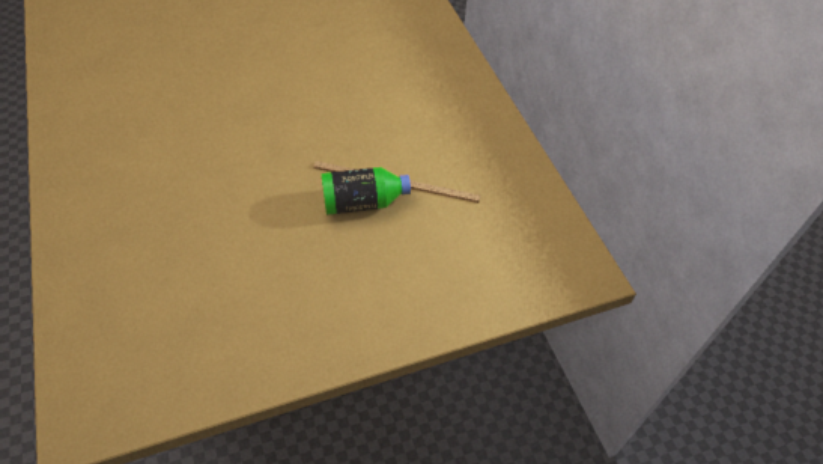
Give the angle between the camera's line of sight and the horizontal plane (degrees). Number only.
53

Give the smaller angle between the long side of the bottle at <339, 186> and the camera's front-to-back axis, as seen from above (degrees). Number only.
77

